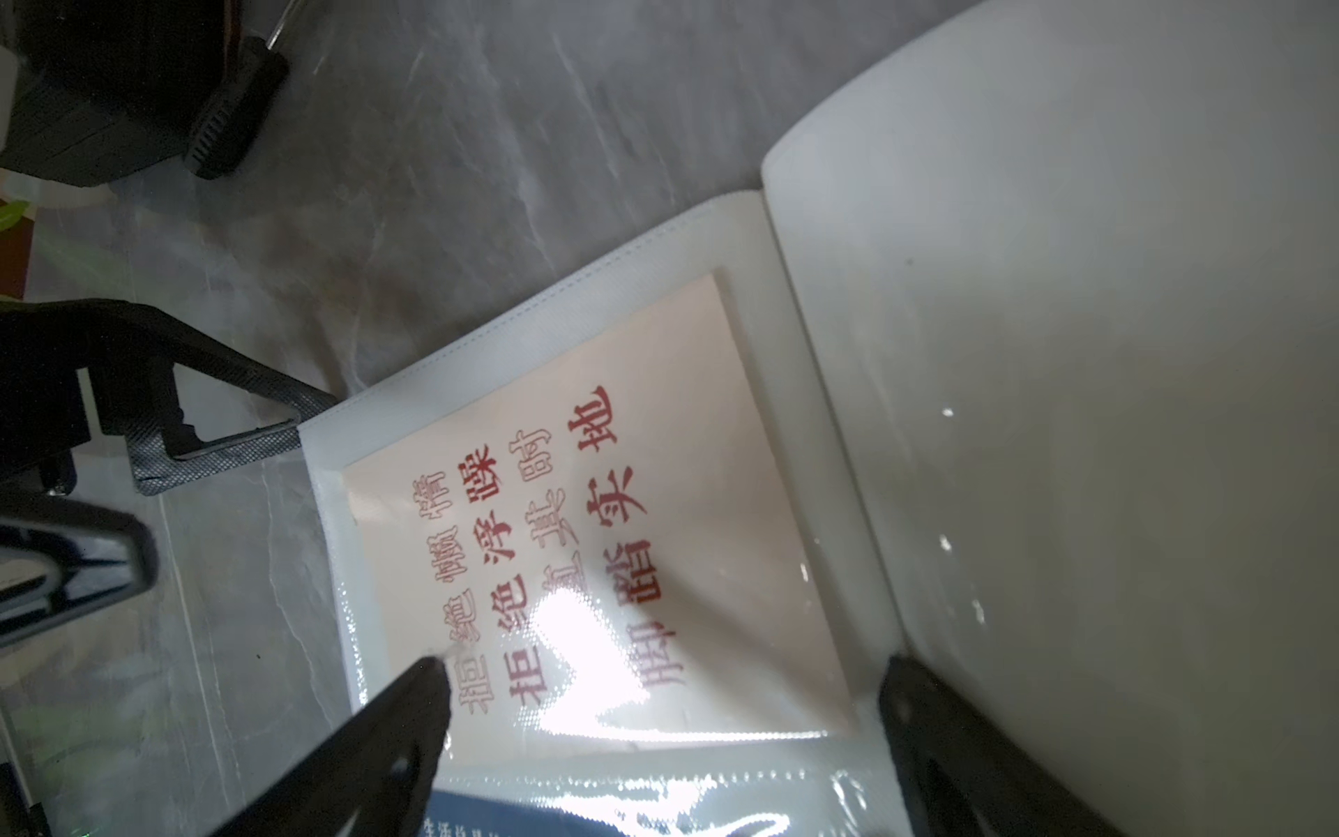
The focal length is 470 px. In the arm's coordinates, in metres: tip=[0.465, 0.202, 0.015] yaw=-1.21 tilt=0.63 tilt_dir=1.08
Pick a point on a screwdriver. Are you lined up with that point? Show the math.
Screwdriver: at (225, 129)
Where the gripper would land if it went straight down: (678, 673)
Error right in the image: about -0.179 m
Error up in the image: about 0.146 m
Image right, in the arm's axes = (cos(yaw), sin(yaw)) = (cos(-1.21), sin(-1.21)) = (0.353, -0.936)
Image up, in the arm's axes = (-sin(yaw), cos(yaw)) = (0.936, 0.353)
Move = error right * image right + error up * image up = -0.179 * (0.353, -0.936) + 0.146 * (0.936, 0.353) = (0.073, 0.219) m
New position = tip + move = (0.465, 0.202) + (0.073, 0.219) = (0.538, 0.421) m
Distance to move = sqrt(0.073^2 + 0.219^2) = 0.231 m
Lined up (within 0.02 m)? 0.231 >= 0.02, so no
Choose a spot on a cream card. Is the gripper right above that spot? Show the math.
Cream card: at (583, 547)
Where the gripper would land if it went straight down: (678, 673)
Error right in the image: about -0.024 m
Error up in the image: about 0.022 m
Image right, in the arm's axes = (cos(yaw), sin(yaw)) = (cos(-1.21), sin(-1.21)) = (0.353, -0.936)
Image up, in the arm's axes = (-sin(yaw), cos(yaw)) = (0.936, 0.353)
Move = error right * image right + error up * image up = -0.024 * (0.353, -0.936) + 0.022 * (0.936, 0.353) = (0.012, 0.030) m
New position = tip + move = (0.465, 0.202) + (0.012, 0.030) = (0.477, 0.232) m
Distance to move = sqrt(0.012^2 + 0.030^2) = 0.032 m
Lined up (within 0.02 m)? 0.032 >= 0.02, so no
